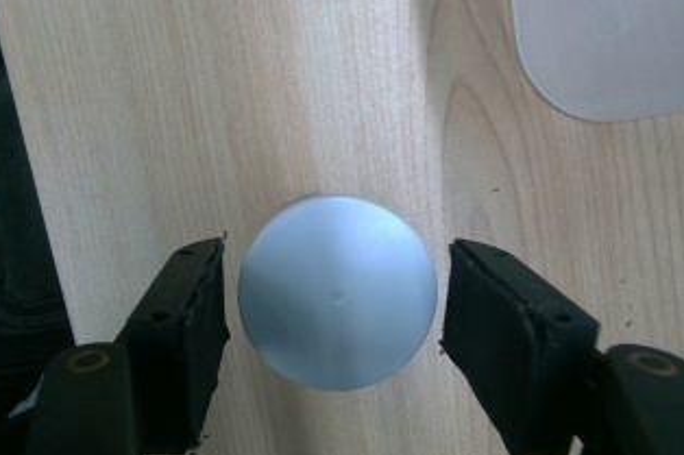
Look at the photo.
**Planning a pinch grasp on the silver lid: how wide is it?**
Around 39mm across.

